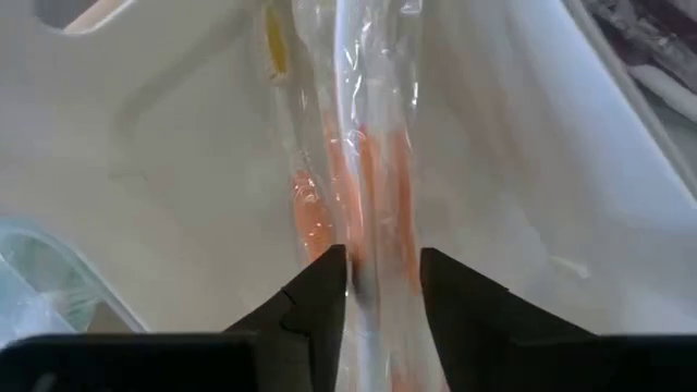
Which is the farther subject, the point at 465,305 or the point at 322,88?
the point at 322,88

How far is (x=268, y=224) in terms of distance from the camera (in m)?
0.148

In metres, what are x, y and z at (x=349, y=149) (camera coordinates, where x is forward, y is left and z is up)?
(0.121, 0.001, 0.017)

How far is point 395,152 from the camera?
123 mm

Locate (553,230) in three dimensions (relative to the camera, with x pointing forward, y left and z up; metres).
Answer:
(0.152, -0.088, -0.013)

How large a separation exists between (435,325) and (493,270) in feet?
0.237

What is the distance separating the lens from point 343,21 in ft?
0.394

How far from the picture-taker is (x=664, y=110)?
0.148 m

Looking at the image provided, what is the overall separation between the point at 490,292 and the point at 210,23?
4.94 inches

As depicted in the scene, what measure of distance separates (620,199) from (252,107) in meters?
0.163

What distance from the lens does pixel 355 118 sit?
122 mm

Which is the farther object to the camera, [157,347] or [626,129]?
[626,129]

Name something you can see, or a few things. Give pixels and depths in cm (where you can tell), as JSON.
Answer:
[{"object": "handle", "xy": [380, 261], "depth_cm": 11.9}, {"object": "clear-wrapped orange toothbrush", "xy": [375, 163]}]

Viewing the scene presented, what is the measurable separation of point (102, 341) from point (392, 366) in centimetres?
11.0

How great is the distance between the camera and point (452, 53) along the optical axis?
5.63 inches

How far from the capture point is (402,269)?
0.401 feet

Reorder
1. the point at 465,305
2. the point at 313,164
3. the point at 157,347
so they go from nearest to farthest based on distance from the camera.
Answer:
the point at 157,347
the point at 465,305
the point at 313,164

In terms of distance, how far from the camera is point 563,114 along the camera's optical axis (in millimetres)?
150
